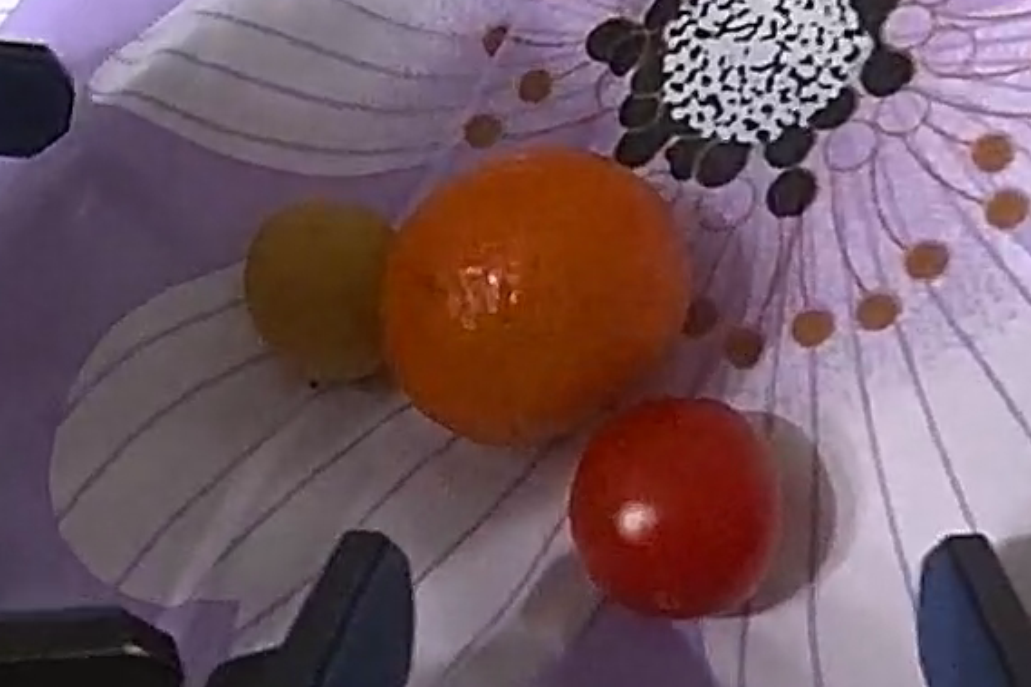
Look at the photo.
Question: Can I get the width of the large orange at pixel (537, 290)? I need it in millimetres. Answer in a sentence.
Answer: To fit around the large orange at pixel (537, 290), the fingers should spread 42 mm.

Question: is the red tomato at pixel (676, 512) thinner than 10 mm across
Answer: no

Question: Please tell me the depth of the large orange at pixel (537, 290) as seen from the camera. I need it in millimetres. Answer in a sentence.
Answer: The large orange at pixel (537, 290) sits 136 mm from the camera.

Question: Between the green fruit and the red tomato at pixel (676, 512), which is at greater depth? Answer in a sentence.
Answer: Between the green fruit and the red tomato at pixel (676, 512), the object deeper in the scene is the green fruit.

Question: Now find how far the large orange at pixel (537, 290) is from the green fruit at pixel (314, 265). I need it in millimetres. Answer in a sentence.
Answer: Measured point to point, the green fruit at pixel (314, 265) and the large orange at pixel (537, 290) are 43 mm apart.

